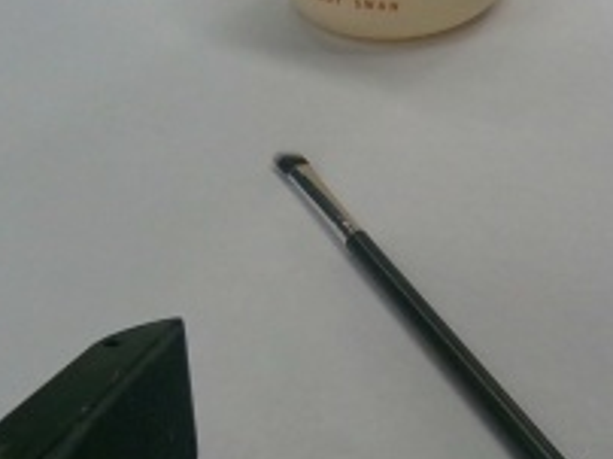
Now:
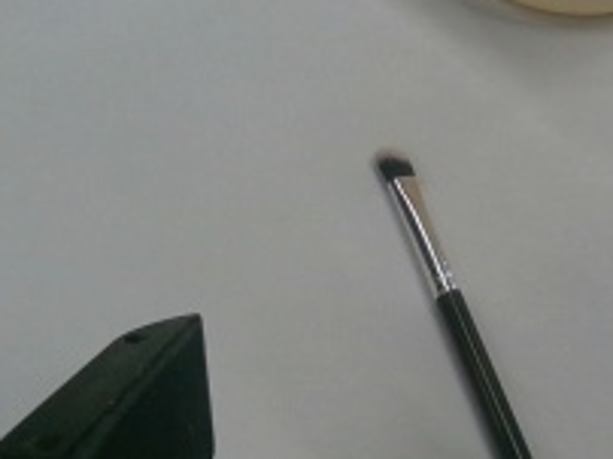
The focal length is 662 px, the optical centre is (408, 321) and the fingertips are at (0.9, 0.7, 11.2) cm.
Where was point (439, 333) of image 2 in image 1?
[357, 273]
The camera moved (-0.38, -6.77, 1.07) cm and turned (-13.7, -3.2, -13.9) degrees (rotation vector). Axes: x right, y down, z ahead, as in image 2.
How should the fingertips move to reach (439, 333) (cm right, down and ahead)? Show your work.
Match in image 1: (357, 273)
Lens distortion: small
With the camera's turn undone = (357, 273) rotated by (13.7, 3.2, 13.9) degrees = (426, 103)
Parallax in y = 103 − 333 = -230 px
Pixels from centre = 103 − 321 = -218 px
Depth = (focal length × move down − pixels from centre × move ahead) / parallax = (662 × (-6.77) − (-218) × 1.07) / (-230) = (-4481.74 − (-233.26)) / (-230) = -4248.48 / (-230) = 18.5 cm
Right of the camera = (x − centre x) × depth / focal length = (439 − 408) × 18.5 / 662 = 0.9 cm
Down from the camera = (y − centre y) × depth / focal length = (333 − 321) × 18.5 / 662 = 0.3 cm
From the fingertips = (right, down, depth) − fingertips = (0.9, 0.3, 18.5) − (0.9, 0.7, 11.2) = (0.0, -0.4, 7.3) cm
Would the fingertips close on that exact spot? no
